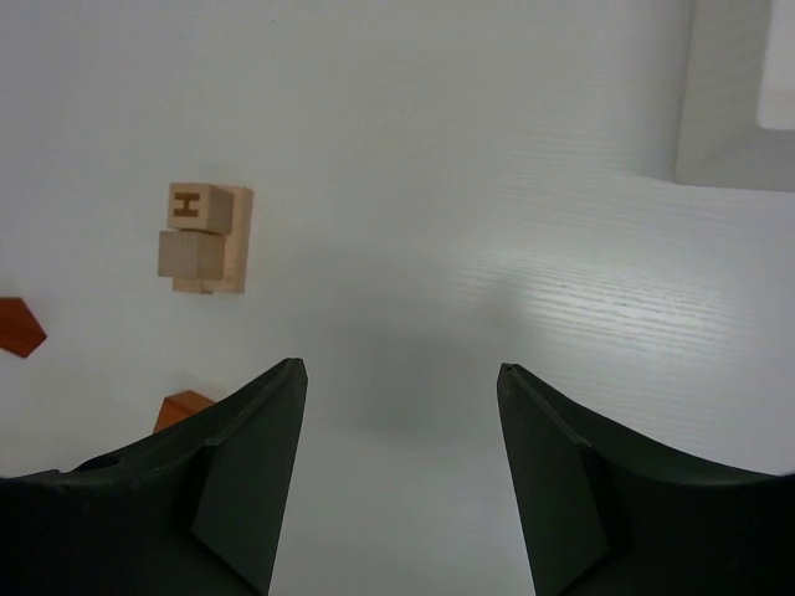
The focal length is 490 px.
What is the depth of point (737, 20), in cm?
23.0
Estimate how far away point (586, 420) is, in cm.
9.6
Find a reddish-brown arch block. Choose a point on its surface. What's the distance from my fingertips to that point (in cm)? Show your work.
Where the fingertips would meet: pixel (397, 375), depth ≈ 14.9 cm
Reddish-brown arch block: pixel (22, 334), depth ≈ 37.8 cm
Ahead = object depth - fingertip depth = 37.8 - 14.9 = 22.9 cm
Right of the fingertips ≈ -29.7 cm
Down from the fingertips ≈ 0.2 cm
Distance = √(ahead² + right² + down²) = √(22.9² + (-29.7)² + 0.2²) = 37.5 cm
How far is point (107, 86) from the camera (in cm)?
37.1
